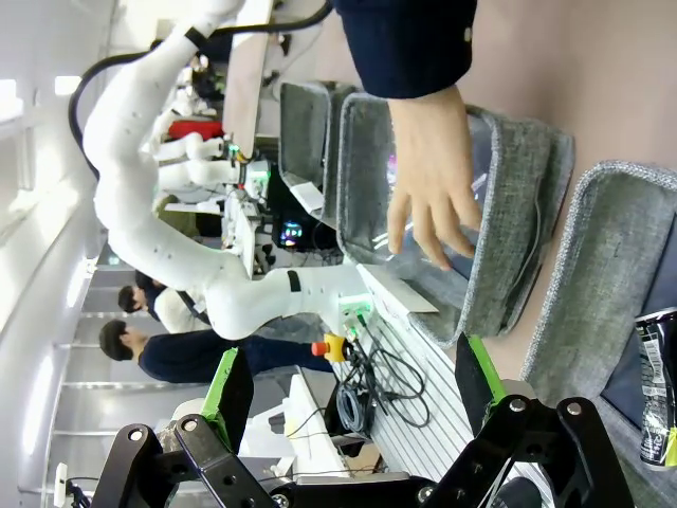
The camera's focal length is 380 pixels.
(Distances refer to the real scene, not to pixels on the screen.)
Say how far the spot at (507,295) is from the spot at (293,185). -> Approximately 0.531 metres.
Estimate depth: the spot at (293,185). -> Approximately 0.771 metres.
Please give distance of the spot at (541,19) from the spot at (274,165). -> Approximately 1.591 metres.
